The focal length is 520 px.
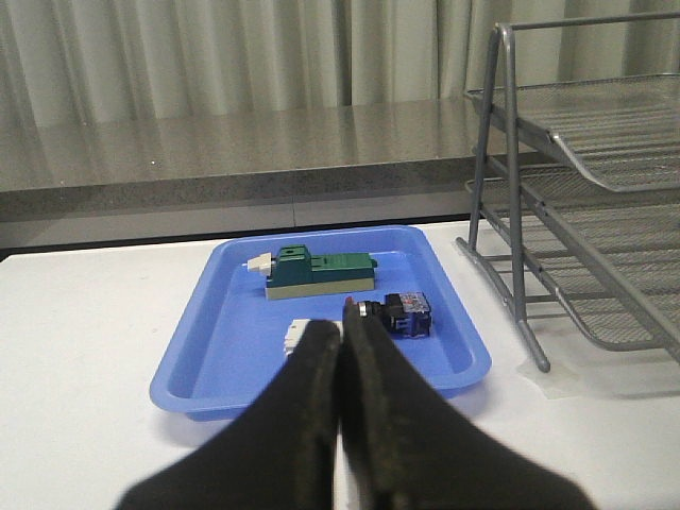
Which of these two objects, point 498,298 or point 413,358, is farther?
point 498,298

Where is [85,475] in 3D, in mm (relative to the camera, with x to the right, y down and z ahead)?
(-178, 170, 365)

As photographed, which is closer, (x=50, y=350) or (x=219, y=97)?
(x=50, y=350)

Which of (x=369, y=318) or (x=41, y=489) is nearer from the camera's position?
(x=369, y=318)

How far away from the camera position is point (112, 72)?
1.20m

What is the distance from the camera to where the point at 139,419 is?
414mm

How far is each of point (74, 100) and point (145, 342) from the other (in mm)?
949

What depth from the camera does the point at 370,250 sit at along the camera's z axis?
26.41 inches

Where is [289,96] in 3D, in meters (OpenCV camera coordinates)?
(-0.119, -0.312, 1.203)

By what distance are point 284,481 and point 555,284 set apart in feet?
1.30

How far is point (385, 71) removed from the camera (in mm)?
1201

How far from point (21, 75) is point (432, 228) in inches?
40.57

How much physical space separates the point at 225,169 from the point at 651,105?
55.5 centimetres

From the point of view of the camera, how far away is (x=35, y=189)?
72.9 centimetres

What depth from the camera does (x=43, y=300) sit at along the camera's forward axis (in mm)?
619

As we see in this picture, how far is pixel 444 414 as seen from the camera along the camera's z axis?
0.08 meters

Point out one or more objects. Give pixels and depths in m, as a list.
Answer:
- green block (324, 271): 0.566 m
- blue tray (213, 361): 0.473 m

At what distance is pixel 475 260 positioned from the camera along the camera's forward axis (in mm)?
606
